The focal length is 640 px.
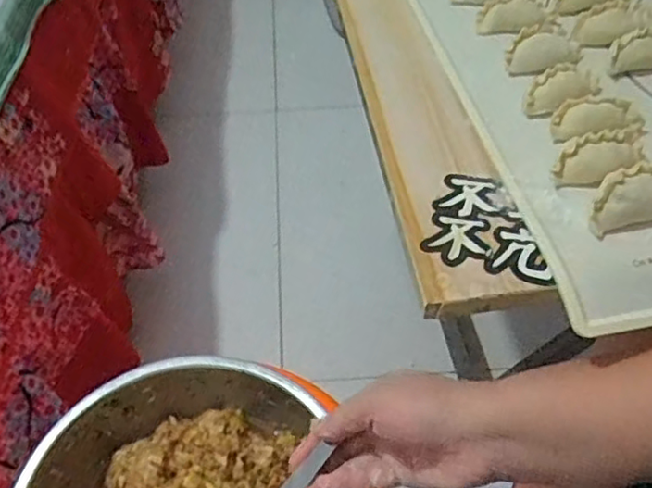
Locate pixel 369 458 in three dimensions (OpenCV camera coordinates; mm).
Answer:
(27, 135, 394)

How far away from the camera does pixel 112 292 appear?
81.9 cm

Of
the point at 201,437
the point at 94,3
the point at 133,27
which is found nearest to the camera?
the point at 201,437

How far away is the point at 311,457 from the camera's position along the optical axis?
15.95 inches

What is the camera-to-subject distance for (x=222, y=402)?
509 mm

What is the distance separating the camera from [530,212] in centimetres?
37.4

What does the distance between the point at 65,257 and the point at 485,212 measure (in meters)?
0.49

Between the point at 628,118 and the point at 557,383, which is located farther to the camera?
the point at 628,118

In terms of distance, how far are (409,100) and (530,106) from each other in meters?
0.08

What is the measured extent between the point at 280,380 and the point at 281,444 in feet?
0.18

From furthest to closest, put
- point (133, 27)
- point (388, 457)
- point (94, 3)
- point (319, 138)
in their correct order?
point (319, 138), point (133, 27), point (94, 3), point (388, 457)

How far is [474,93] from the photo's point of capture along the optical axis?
0.45 meters

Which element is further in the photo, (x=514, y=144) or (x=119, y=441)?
(x=119, y=441)

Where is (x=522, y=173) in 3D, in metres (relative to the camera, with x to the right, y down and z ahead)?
(0.121, -0.043, 0.397)

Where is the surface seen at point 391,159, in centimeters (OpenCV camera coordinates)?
(4.1, -5.3, 40.9)

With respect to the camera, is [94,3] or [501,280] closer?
[501,280]

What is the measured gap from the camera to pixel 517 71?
46.0cm

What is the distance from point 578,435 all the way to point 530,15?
31.7 cm

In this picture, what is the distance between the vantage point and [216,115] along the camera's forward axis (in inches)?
51.00

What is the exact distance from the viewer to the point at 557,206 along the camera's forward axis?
1.237 ft

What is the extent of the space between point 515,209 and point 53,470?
0.36 m

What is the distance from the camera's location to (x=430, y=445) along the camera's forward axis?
35.2 cm

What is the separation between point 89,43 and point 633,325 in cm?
75.7
